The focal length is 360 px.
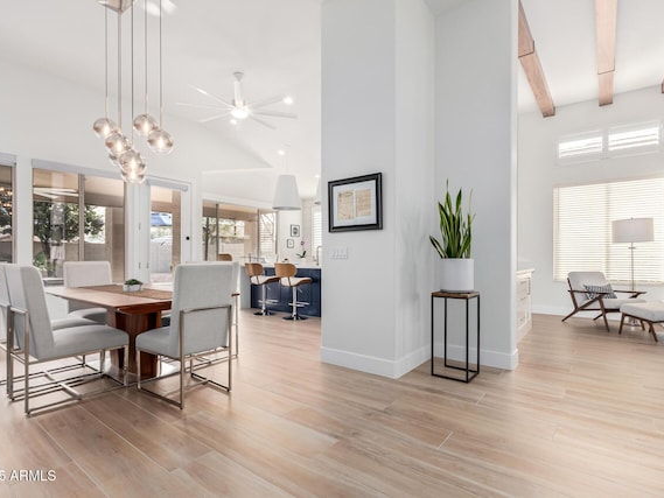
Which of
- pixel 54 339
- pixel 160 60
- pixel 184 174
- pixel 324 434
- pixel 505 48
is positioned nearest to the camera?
pixel 324 434

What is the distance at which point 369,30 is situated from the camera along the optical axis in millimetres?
3108

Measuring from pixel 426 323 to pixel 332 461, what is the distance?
6.29 ft

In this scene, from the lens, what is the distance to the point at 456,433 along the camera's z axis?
202 cm

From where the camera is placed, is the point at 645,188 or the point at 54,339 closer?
the point at 54,339

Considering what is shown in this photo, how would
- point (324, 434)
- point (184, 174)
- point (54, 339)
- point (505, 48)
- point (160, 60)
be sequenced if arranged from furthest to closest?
1. point (184, 174)
2. point (160, 60)
3. point (505, 48)
4. point (54, 339)
5. point (324, 434)

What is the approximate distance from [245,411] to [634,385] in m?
2.92

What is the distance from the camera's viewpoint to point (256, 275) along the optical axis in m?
6.00

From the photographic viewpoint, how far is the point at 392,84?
117 inches

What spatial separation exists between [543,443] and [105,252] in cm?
611

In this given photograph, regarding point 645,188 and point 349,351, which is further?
point 645,188

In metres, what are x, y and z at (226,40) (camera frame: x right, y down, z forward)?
(-1.26, -2.51, 4.41)

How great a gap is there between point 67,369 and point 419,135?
3689 mm

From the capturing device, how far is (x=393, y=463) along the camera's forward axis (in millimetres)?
1755

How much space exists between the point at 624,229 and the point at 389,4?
4.33m

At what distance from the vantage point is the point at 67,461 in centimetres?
184

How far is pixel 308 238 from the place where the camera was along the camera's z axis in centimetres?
1084

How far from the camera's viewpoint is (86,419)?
2.30 meters

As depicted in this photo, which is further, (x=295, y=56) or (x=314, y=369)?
(x=295, y=56)

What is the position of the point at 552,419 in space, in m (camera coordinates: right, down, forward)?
(1.36, 1.05, 2.18)

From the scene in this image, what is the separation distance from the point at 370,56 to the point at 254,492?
3175 millimetres

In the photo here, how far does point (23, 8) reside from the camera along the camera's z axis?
12.8 feet

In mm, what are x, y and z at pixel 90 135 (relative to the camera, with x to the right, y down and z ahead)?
(-3540, -1664, 5478)
